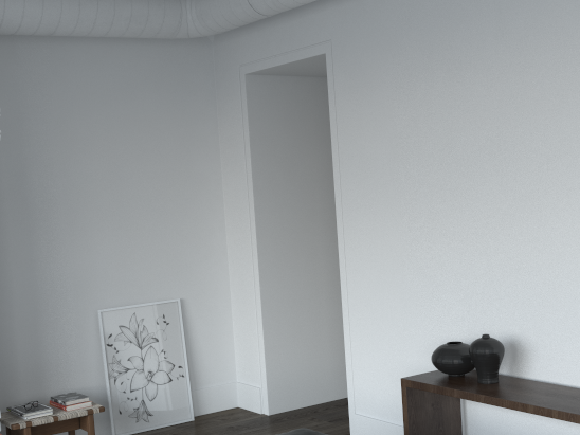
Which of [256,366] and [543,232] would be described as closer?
[543,232]

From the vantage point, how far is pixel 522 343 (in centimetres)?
472

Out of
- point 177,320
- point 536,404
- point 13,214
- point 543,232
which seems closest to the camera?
point 536,404

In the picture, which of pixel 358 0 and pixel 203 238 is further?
pixel 203 238

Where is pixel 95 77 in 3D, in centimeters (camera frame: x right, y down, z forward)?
(-133, -96, 641)

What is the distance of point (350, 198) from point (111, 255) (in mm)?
1802

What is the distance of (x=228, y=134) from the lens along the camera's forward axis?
22.5 ft

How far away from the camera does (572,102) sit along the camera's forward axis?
437 centimetres

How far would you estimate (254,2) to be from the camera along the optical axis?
5706 mm

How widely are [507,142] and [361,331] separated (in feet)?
5.36

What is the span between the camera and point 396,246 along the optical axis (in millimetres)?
5440

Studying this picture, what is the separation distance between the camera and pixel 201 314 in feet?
22.5

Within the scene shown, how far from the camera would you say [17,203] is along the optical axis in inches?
240

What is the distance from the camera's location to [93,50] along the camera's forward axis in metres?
6.41

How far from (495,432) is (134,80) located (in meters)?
3.43

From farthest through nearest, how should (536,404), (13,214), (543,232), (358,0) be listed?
1. (13,214)
2. (358,0)
3. (543,232)
4. (536,404)

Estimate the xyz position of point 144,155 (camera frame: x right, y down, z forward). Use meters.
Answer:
(-1.03, -0.44, 6.62)

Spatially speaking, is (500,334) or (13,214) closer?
(500,334)

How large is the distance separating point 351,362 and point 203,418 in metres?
1.45

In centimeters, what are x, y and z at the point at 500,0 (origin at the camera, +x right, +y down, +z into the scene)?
(102, -106, 468)

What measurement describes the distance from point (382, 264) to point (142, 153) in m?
2.04

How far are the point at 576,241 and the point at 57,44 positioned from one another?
3.65 meters

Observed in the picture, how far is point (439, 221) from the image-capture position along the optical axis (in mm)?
5135
